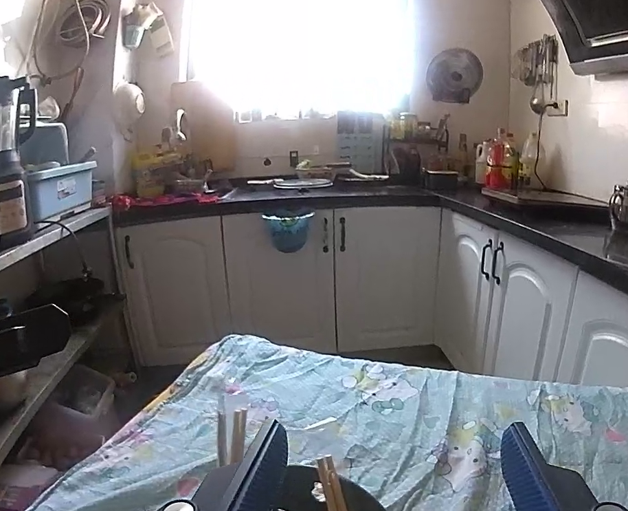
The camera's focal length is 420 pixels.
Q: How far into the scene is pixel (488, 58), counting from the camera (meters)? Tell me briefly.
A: About 1.89 m from the camera.
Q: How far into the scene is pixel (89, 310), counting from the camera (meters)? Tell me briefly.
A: About 1.31 m from the camera.
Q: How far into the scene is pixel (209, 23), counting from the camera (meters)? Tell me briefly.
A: About 1.88 m from the camera.
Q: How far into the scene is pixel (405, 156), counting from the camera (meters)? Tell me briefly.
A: About 1.92 m from the camera.
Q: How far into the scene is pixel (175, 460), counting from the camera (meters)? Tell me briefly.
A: About 0.46 m from the camera.
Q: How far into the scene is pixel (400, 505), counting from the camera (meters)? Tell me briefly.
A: About 0.36 m from the camera.
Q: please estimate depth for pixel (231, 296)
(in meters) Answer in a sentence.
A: The camera is 1.57 m from pixel (231, 296).
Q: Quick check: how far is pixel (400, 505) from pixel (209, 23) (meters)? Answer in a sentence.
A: It comes to 2.19 m.
